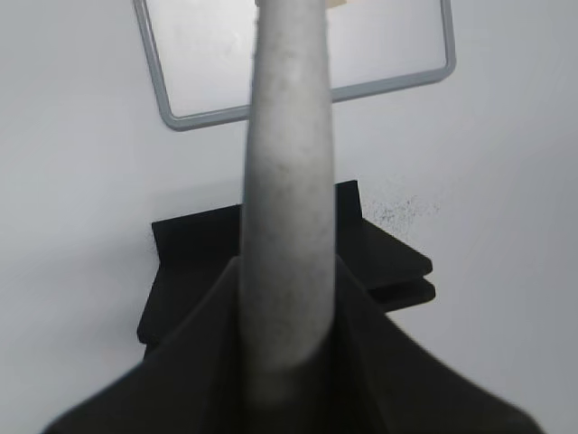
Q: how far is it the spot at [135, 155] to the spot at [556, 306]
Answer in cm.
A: Looks like 38 centimeters.
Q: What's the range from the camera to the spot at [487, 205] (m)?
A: Around 0.37 meters.
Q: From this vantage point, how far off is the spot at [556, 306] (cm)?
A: 40 centimeters or so.
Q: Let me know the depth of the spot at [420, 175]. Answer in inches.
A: It's roughly 14 inches from the lens.
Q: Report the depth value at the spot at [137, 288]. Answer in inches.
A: I'd say 13 inches.
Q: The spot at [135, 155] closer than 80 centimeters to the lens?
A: Yes.
